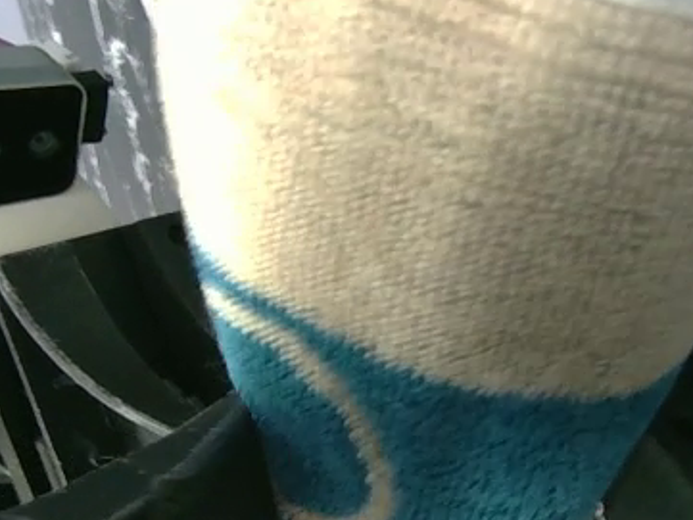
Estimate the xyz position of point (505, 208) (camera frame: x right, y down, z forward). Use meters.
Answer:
(0.015, -0.005, 0.070)

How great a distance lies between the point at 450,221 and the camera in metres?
0.073

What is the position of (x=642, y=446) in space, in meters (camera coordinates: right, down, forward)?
(0.044, 0.028, 0.108)

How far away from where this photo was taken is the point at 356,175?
76 millimetres

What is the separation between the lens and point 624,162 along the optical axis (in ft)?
0.213

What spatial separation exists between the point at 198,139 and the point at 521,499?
0.062 meters

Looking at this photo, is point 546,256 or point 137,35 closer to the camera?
point 546,256

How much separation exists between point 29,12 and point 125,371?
45.4 centimetres

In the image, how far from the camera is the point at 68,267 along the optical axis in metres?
0.229

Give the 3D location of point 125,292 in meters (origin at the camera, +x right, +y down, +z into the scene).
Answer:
(-0.066, 0.010, 0.240)

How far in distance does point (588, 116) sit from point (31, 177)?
0.711 feet

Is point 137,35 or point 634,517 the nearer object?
point 634,517

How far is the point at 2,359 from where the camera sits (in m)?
0.230

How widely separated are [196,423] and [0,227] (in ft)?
0.504

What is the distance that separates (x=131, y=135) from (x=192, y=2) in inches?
15.15

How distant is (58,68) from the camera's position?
0.240 meters

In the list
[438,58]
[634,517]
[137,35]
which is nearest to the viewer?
[438,58]

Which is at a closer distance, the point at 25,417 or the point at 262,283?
the point at 262,283

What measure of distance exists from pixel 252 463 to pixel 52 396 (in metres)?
0.119

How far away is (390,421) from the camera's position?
9.5cm

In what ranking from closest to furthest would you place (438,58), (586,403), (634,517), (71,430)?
(438,58)
(586,403)
(634,517)
(71,430)

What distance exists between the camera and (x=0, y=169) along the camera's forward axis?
23.7cm

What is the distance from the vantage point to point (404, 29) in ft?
0.215
